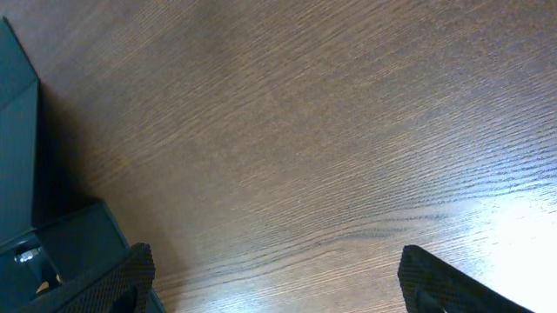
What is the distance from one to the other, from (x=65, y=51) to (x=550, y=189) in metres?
0.488

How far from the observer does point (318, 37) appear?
0.798 ft

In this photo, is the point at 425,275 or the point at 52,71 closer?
the point at 425,275

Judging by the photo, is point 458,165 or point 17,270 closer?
point 458,165

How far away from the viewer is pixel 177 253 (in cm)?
33.8

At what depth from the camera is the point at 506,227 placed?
9.26 inches

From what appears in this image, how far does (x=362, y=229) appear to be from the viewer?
270 mm

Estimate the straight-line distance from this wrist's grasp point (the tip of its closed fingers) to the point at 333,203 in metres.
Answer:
0.186

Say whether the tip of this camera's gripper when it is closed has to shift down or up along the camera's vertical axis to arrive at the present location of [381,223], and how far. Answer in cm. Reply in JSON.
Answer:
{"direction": "down", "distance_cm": 2.8}

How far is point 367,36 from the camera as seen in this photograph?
0.763 feet

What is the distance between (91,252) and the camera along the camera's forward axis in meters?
0.312

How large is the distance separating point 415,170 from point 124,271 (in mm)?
235

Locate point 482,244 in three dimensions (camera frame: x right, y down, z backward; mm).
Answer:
(180, 78, -244)

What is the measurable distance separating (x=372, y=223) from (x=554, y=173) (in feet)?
0.471

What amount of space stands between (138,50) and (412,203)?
0.309m

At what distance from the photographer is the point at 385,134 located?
0.806 ft

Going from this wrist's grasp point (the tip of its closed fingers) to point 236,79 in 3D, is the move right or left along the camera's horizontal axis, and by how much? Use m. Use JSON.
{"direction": "left", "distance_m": 0.038}

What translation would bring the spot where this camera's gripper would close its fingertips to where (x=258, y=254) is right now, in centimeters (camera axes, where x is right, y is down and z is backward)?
(-1.9, 7.3, -21.2)

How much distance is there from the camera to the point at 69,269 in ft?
0.941

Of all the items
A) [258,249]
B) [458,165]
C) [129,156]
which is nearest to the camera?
[458,165]

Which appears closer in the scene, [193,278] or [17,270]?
[193,278]

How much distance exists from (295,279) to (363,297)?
7.1 centimetres

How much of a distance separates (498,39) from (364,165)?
13.8 cm

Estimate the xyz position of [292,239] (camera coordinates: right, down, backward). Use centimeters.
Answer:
(1.7, 8.7, -29.2)

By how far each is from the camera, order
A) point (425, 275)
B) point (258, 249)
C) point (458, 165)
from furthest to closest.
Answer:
1. point (258, 249)
2. point (458, 165)
3. point (425, 275)

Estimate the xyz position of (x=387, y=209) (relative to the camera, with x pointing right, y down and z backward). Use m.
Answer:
(0.103, 0.050, -0.259)

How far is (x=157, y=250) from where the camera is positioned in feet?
1.132
